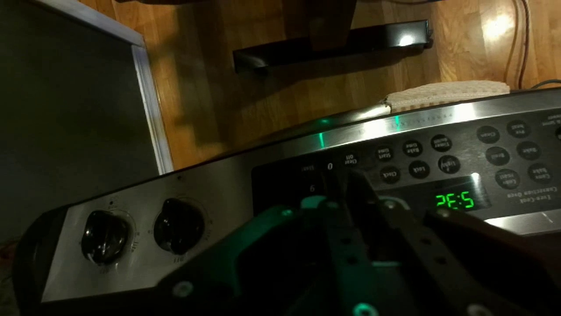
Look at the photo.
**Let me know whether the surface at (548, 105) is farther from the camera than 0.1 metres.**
yes

